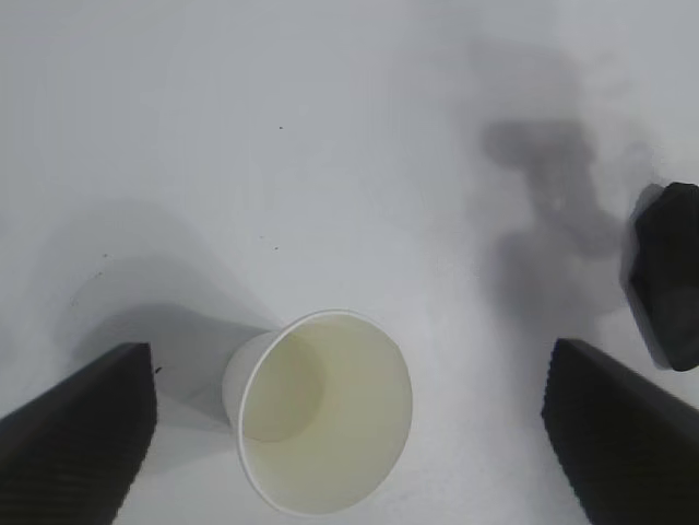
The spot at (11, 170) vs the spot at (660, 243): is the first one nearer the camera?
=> Yes
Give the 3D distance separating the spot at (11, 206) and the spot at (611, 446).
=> 23.3 centimeters
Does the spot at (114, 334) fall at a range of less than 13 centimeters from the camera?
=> No
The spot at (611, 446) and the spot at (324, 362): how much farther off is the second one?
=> 17.6 centimeters
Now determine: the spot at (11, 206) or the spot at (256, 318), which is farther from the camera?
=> The spot at (256, 318)
